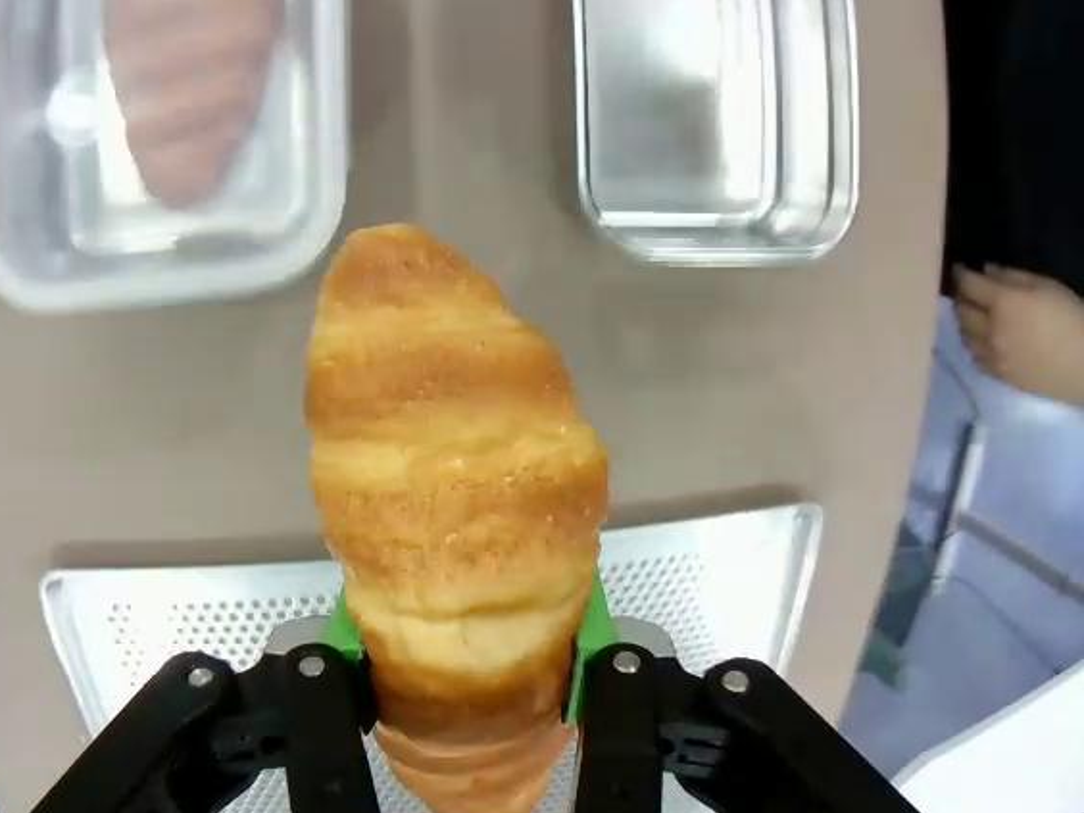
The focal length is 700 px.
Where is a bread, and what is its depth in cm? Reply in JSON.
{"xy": [452, 521], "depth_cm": 10.1}
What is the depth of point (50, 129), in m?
0.235
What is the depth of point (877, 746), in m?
1.770
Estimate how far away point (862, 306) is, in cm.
33.0
